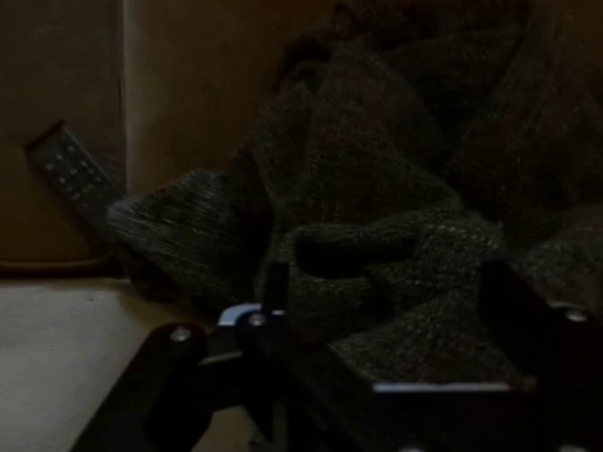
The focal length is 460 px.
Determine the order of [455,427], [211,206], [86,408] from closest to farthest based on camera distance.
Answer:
[455,427] → [86,408] → [211,206]

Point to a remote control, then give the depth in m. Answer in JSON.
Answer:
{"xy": [77, 173], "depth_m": 0.426}

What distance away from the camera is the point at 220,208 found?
1.274 ft

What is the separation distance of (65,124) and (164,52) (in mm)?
113

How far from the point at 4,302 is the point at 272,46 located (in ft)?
1.130

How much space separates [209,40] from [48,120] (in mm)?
165

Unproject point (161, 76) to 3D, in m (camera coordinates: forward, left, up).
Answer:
(0.422, 0.128, 0.137)

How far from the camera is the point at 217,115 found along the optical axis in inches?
16.74

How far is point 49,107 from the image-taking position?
0.421 metres

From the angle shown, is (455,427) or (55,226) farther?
(55,226)

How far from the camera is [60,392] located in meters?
0.345

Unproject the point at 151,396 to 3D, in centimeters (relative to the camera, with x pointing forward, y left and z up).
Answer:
(9.1, 3.0, -3.4)

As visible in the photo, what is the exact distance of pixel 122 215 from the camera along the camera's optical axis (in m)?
0.395

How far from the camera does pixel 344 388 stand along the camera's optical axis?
0.287 feet

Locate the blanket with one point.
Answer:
(363,157)

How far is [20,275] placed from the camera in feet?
1.515

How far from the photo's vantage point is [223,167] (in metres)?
0.429

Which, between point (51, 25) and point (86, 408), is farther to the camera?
point (51, 25)

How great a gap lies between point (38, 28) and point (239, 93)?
18.5 cm
